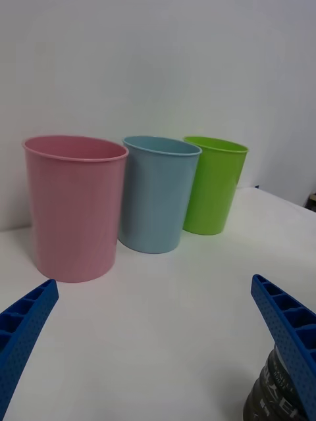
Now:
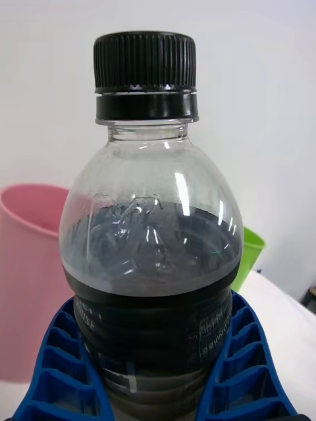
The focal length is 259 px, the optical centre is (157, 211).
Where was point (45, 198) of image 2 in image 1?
[55, 144]
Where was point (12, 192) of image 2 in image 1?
[29, 141]
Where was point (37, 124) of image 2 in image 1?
[29, 83]
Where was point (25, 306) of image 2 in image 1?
[66, 220]
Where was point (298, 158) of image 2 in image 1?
[271, 64]
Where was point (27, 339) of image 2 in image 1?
[74, 245]
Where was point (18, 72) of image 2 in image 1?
out of view
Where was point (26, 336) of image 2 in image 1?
[73, 243]
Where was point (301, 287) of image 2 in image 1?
[300, 193]
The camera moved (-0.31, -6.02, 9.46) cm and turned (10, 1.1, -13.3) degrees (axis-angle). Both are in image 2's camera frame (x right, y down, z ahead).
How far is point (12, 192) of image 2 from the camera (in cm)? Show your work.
In image 1: (29, 141)
Lens distortion: small
Without the rotation = (29, 141) rotated by (-10, -1.1, 13.3) degrees = (42, 160)
Disparity in y = 160 − 192 = -32 px
Pixels from centre = 160 − 211 = -51 px
Depth = (focal length × move down − pixels from centre × move ahead) ÷ disparity = (259 × (-6.02) − (-51) × 9.46) ÷ (-32) = (-1559.18 − (-482.46)) ÷ (-32) = -1076.72 ÷ (-32) = 33.6 cm
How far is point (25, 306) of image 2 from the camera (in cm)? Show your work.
In image 1: (66, 220)
Lens distortion: small
Without the rotation = (66, 220) rotated by (-10, -1.1, 13.3) degrees = (54, 243)
Disparity in y = 243 − 306 = -63 px
Pixels from centre = 243 − 211 = 32 px
Depth = (focal length × move down − pixels from centre × move ahead) ÷ disparity = (259 × (-6.02) − 32 × 9.46) ÷ (-63) = (-1559.18 − 302.72) ÷ (-63) = -1861.9 ÷ (-63) = 29.6 cm
